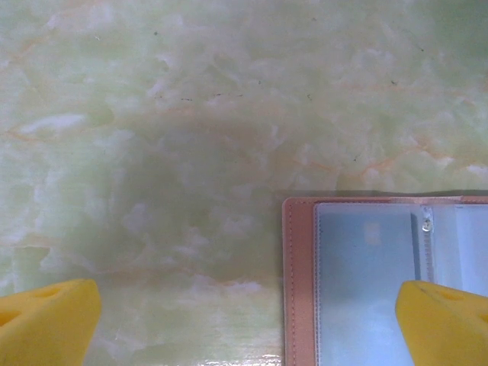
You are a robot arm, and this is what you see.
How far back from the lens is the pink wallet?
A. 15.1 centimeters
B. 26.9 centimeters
A. 15.1 centimeters
